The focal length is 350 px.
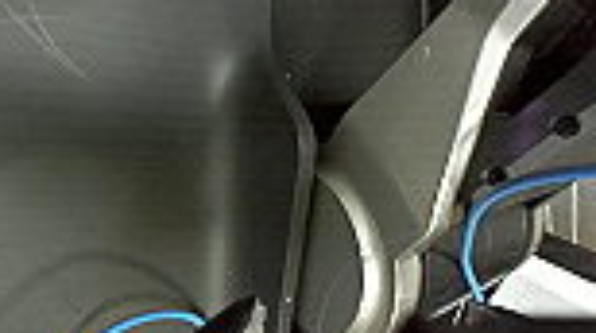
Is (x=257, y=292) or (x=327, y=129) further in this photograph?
(x=327, y=129)

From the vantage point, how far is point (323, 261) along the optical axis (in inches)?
7.56

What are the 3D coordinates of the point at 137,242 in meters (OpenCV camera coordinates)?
(-0.084, 0.040, 0.180)

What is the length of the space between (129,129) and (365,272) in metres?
0.135

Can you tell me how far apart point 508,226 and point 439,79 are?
0.414ft

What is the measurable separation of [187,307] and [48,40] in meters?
0.151

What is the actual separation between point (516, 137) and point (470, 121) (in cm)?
1.8

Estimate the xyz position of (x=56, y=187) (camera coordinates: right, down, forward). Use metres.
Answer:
(-0.109, 0.010, 0.155)

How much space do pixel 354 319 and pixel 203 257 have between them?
0.301ft

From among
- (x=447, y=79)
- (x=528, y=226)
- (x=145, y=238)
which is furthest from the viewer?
(x=528, y=226)

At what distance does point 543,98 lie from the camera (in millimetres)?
132

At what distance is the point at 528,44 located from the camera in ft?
0.473

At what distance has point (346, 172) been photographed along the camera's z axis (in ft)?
0.592

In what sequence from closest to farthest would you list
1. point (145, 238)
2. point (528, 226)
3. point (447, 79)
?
point (447, 79), point (145, 238), point (528, 226)

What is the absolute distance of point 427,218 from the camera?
15.0 centimetres

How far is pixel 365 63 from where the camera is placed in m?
0.287

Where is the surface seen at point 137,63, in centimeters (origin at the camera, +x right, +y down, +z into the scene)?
(-7.7, -4.9, 16.7)

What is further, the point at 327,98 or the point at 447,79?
the point at 327,98

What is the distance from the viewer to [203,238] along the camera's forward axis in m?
0.200

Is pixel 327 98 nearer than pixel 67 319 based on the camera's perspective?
No

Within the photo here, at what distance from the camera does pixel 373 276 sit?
0.548 feet

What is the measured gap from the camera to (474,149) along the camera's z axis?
0.475 ft

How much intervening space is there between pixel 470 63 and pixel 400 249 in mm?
85
